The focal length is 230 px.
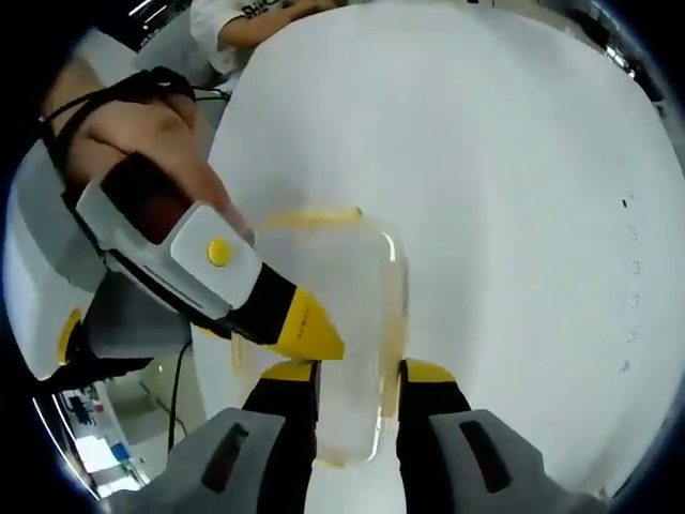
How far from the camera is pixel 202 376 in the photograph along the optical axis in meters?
0.250

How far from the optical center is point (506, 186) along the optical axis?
168mm

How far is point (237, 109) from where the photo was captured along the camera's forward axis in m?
0.278

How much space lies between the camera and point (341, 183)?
212 mm

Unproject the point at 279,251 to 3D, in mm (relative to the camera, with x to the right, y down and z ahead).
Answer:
(-66, -9, 207)

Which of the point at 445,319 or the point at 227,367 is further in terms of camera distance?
the point at 227,367

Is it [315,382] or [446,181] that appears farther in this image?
[446,181]

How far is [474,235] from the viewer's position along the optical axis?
0.573 feet

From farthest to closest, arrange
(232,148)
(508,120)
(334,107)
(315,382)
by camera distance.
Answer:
(232,148) → (334,107) → (508,120) → (315,382)

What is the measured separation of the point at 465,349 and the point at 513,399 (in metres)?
0.086

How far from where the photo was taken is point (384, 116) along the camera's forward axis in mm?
206

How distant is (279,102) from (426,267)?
288mm

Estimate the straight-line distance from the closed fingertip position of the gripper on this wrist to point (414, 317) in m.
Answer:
0.071

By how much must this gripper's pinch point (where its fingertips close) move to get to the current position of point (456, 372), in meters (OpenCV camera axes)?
(0.083, 0.043, 0.041)

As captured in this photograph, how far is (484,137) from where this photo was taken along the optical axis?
0.176 metres

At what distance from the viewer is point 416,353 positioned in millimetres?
180

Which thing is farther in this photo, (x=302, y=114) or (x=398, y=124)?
(x=302, y=114)

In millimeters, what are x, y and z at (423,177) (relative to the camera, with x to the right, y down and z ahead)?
(67, -76, 191)

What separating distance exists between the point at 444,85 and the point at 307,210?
22.0cm

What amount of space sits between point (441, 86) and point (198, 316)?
32.4 cm

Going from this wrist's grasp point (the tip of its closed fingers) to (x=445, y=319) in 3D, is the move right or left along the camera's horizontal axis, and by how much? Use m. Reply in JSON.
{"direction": "right", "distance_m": 0.070}

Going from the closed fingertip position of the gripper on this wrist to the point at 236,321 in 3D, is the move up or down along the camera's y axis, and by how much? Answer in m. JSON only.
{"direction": "up", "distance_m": 0.035}

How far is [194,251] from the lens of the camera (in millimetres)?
49

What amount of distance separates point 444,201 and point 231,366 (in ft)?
0.986

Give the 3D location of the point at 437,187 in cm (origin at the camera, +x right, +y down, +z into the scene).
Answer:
(7.8, -6.6, 18.7)

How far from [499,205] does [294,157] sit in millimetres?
216

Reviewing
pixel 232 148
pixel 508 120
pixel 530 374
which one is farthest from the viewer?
pixel 232 148
